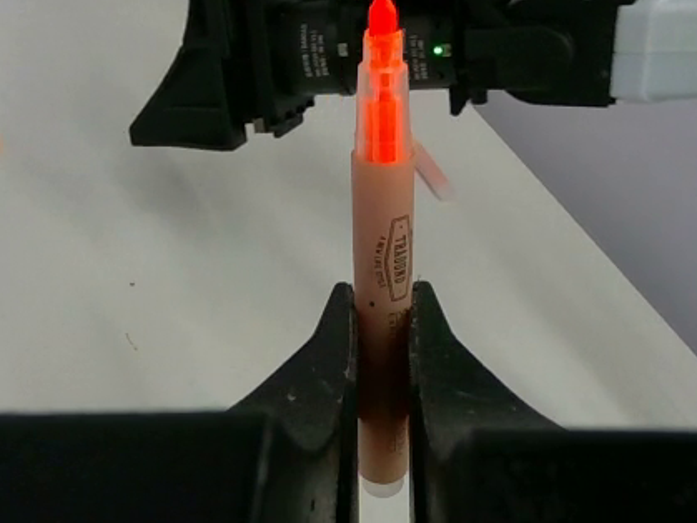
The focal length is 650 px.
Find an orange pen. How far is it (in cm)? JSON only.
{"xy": [385, 155], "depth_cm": 10.6}
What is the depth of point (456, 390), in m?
0.088
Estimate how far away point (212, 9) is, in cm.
35.2
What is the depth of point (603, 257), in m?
0.796
